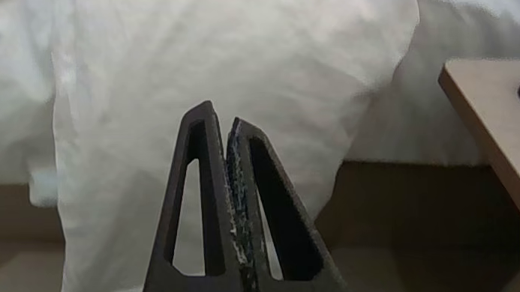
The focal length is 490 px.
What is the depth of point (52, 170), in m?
0.545
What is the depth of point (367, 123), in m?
0.559
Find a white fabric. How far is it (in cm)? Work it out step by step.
Pixel: (249, 10)
Edges: (55, 99), (368, 99)
Span in pixels = 368 - 55 = 313 px
Real span ≈ 28.2 cm
Distance from the camera = focal length × real span / span in pixels = 490 × 28.2 / 313 = 44.1 cm
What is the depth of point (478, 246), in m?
0.890
